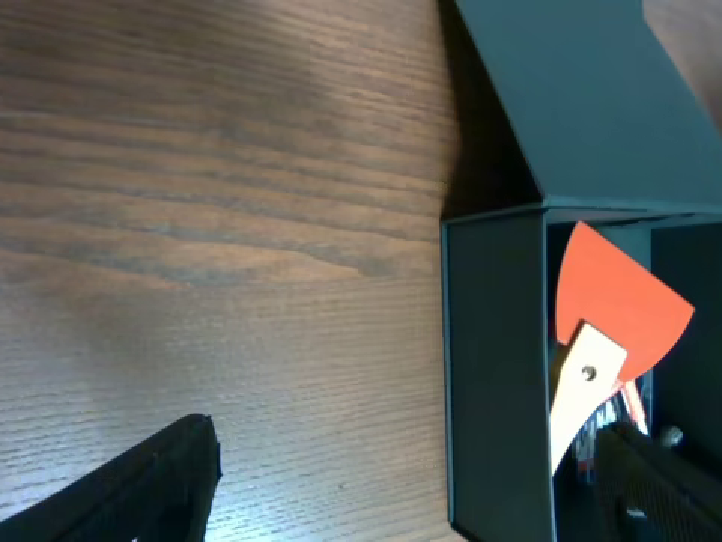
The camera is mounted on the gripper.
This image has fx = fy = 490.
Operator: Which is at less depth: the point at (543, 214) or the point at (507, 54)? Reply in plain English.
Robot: Closer: the point at (543, 214)
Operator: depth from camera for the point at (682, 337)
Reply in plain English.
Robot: Maybe 338mm.
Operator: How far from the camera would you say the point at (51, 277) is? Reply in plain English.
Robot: It's 206mm away.
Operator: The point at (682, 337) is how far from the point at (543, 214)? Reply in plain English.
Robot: About 213mm apart.
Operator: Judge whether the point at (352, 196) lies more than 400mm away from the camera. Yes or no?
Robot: no
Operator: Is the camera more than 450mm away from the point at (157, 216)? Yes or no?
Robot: no
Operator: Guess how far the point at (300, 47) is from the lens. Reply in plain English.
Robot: 251mm, roughly.
